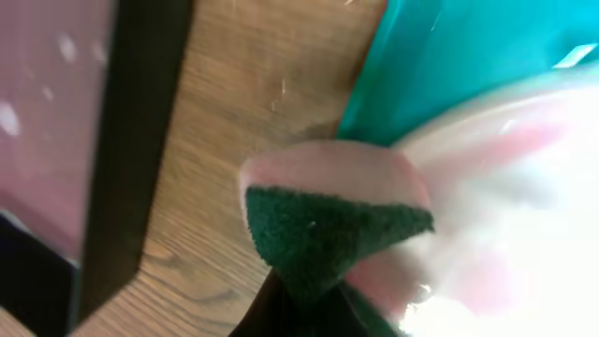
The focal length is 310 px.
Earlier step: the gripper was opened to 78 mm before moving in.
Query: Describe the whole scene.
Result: This is a blurry close-up of a brown wood-grain surface with a pink and dark green shape in the middle. A round white object and a teal item are on the right. On the left is a mauve, box-like object with dark edges.
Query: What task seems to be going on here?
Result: The gripper seems to be handling or reaching for something beside a round white object.
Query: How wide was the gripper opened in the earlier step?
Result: 78 mm
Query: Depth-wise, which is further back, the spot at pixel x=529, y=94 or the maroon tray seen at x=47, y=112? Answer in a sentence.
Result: Of the spot at pixel x=529, y=94 and the maroon tray seen at x=47, y=112, the one sitting further away is the maroon tray seen at x=47, y=112.
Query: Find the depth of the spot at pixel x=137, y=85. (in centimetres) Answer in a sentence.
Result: The spot at pixel x=137, y=85 appears at a camera distance of 12.3 centimeters.
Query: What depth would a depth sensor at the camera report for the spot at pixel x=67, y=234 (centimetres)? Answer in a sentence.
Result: The picture puts the spot at pixel x=67, y=234 at a depth of 19.7 centimeters.
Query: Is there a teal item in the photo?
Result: Yes, there is a teal item at the top right.
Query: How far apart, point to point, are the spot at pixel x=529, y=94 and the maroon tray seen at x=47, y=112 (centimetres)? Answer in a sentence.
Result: The spot at pixel x=529, y=94 and the maroon tray seen at x=47, y=112 are 24.2 centimeters apart.
